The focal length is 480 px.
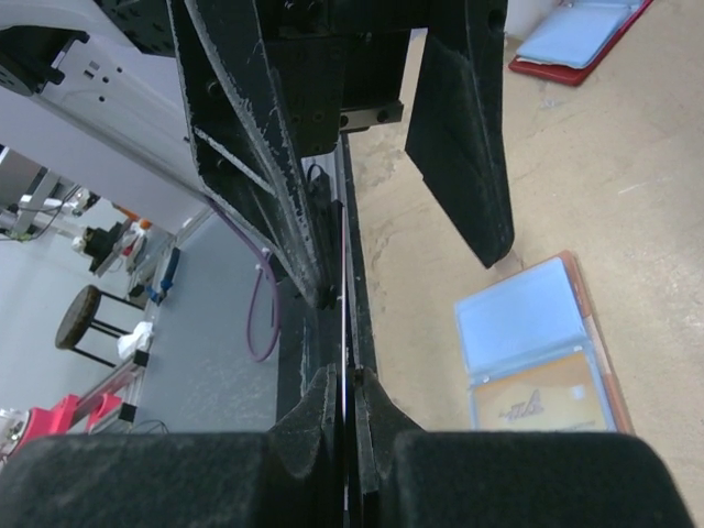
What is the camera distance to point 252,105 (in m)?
0.135

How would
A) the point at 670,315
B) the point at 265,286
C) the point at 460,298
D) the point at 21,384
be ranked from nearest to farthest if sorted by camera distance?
the point at 670,315, the point at 460,298, the point at 265,286, the point at 21,384

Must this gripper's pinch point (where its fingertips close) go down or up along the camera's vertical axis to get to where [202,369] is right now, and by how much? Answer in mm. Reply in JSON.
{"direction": "down", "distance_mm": 120}

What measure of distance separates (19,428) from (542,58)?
1133mm

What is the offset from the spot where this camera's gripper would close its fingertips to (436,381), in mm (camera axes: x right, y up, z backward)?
(73, -61, -256)

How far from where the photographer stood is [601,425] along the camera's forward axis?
28.7cm

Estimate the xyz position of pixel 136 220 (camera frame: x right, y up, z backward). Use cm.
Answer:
(-73.9, 14.9, -163.8)

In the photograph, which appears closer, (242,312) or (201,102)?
(201,102)

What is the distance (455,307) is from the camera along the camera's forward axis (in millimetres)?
405

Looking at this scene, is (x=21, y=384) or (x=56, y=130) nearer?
(x=56, y=130)

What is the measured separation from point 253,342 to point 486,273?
0.350 m

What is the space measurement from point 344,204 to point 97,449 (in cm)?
61.7

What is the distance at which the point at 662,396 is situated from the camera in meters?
0.277

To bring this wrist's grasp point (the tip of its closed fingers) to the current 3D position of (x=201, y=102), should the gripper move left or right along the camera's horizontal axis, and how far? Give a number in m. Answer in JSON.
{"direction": "left", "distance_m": 0.049}

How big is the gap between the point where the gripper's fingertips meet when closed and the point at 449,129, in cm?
9.8

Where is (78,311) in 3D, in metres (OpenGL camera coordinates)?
(-1.296, -0.227, -2.247)

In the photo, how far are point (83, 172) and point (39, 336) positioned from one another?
210.9 centimetres

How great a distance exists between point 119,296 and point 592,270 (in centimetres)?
260.0

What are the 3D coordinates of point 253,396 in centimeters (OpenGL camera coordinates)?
(-12.0, -16.2, -58.0)

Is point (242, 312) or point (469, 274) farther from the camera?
point (242, 312)

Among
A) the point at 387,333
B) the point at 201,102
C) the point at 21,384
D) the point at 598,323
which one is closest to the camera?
the point at 201,102

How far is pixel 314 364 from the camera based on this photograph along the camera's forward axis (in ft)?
1.732

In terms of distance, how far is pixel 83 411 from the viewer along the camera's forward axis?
3.235 feet

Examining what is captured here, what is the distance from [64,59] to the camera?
43.7 cm

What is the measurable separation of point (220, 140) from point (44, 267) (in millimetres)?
3316

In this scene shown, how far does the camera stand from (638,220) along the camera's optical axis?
33.7cm

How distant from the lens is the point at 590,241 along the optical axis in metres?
0.358
